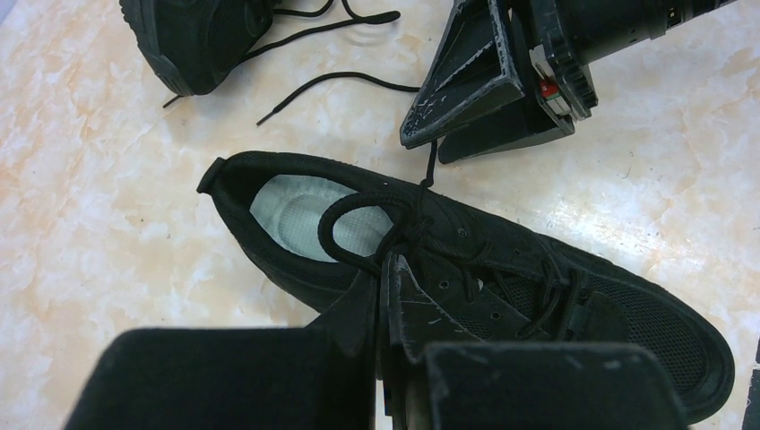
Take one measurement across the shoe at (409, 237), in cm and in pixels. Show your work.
True size ≈ 25.5 cm
Edges: (204, 176), (715, 329)
Size in pixels = √((715 - 204)² + (329 - 176)²) = 533 px
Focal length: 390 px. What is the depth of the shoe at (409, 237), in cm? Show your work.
Distance from the camera = focal length · true size / size in pixels = 390 · 25.5 / 533 = 18.7 cm
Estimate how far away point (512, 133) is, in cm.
24.5
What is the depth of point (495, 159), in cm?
28.1
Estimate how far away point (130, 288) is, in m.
0.30
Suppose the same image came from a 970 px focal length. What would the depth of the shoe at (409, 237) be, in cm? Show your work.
Distance from the camera = focal length · true size / size in pixels = 970 · 25.5 / 533 = 46.4 cm
